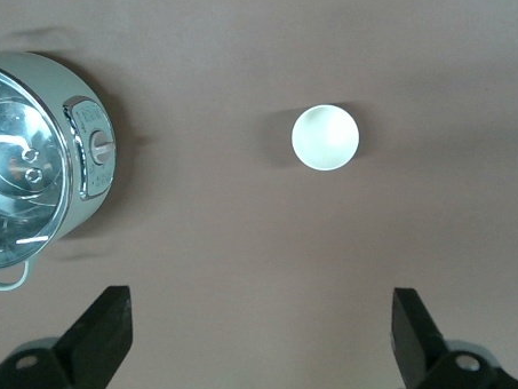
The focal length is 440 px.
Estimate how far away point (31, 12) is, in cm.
57.5
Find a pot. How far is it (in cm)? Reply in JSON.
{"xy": [17, 142], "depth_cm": 55.6}
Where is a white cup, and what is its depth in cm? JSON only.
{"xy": [325, 136], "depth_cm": 53.2}
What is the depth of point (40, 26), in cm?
57.9
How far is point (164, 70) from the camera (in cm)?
58.6
